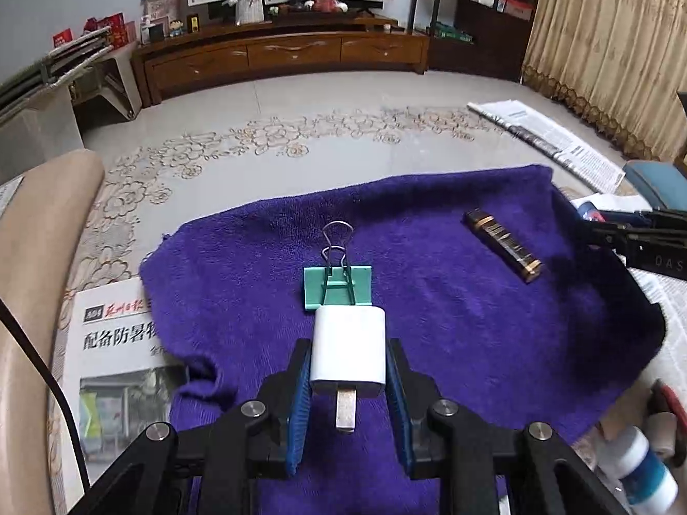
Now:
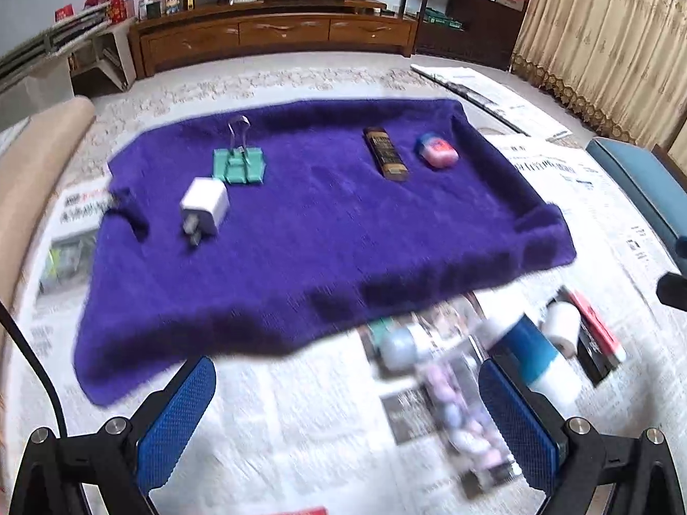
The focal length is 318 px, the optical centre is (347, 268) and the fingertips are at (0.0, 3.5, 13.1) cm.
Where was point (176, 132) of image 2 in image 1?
[231, 226]
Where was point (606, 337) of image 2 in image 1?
[686, 424]
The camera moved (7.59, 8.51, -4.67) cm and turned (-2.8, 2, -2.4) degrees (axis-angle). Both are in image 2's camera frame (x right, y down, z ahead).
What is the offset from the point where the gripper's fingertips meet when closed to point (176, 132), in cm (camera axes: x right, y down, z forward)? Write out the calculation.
Same point in image 1: (231, 226)
Lens distortion: too large to triangulate
Depth by eye ≈ 24.4 cm
Right of the camera ≈ -15.9 cm
Down from the camera ≈ -12.6 cm
Offset = (right, down, depth) - fingertips = (-15.9, -12.6, 24.4) - (0.0, 3.5, 13.1) = (-15.9, -16.1, 11.3) cm
Between the fingers? no
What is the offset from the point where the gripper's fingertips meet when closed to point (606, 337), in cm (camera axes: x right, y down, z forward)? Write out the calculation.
Same point in image 1: (686, 424)
Lens distortion: too large to triangulate
Depth by eye ≈ 18.6 cm
Right of the camera ≈ 20.6 cm
Down from the camera ≈ 5.5 cm
Offset = (right, down, depth) - fingertips = (20.6, 5.5, 18.6) - (0.0, 3.5, 13.1) = (20.6, 2.0, 5.5) cm
Between the fingers? no
